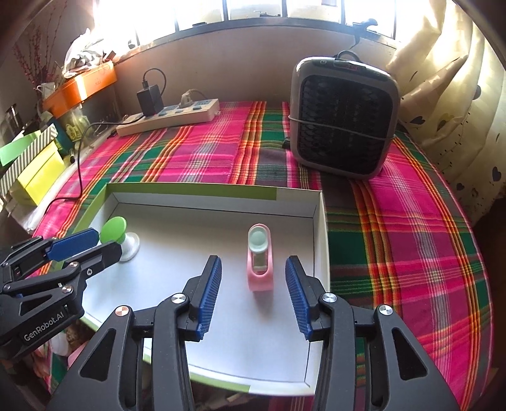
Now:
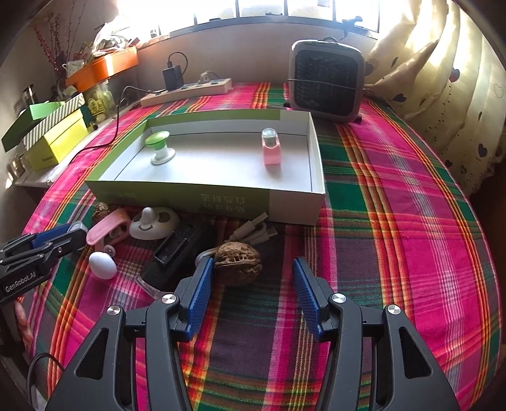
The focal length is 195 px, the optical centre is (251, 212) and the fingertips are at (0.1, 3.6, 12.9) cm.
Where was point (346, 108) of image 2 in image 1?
[368, 165]
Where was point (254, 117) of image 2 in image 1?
[239, 192]
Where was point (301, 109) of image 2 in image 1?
[306, 164]
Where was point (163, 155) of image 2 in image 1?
[127, 249]
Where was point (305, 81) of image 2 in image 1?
[313, 125]
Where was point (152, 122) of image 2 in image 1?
[113, 188]
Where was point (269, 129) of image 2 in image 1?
[259, 228]
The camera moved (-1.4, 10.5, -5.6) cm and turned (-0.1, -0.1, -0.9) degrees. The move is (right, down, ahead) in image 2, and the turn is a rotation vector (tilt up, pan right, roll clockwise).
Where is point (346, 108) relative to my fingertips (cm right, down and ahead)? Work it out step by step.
Match in image 1: (368, 165)
Lens distortion: too large to triangulate
Depth by eye ≈ 23.7 cm
Right of the camera ≈ 14.2 cm
Down from the camera ≈ -15.5 cm
From the fingertips = (right, down, depth) - fingertips = (14.2, -15.5, 23.7) - (0.1, 3.6, 12.9) = (14.1, -19.1, 10.8) cm
Between the fingers? no
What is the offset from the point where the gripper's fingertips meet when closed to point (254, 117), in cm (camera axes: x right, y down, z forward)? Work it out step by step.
Match in image 1: (239, 192)
Lens distortion: too large to triangulate
Depth by eye ≈ 22.7 cm
Right of the camera ≈ 0.4 cm
Down from the camera ≈ -12.1 cm
From the fingertips = (right, down, depth) - fingertips = (0.4, -12.1, 22.7) - (0.1, 3.6, 12.9) = (0.3, -15.7, 9.8) cm
Between the fingers? no
